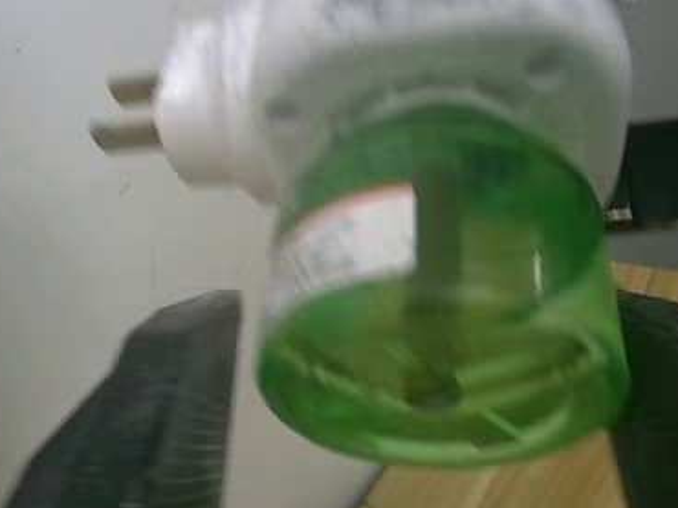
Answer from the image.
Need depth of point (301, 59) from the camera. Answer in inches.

About 3.3 in from the camera.

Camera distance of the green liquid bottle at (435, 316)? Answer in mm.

Approximately 73 mm.

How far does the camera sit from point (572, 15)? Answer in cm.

Maybe 7.9 cm.

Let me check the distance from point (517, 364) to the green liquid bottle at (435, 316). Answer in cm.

Just about 1.2 cm.

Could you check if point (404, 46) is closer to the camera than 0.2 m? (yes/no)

yes

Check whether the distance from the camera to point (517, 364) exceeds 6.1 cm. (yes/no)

yes

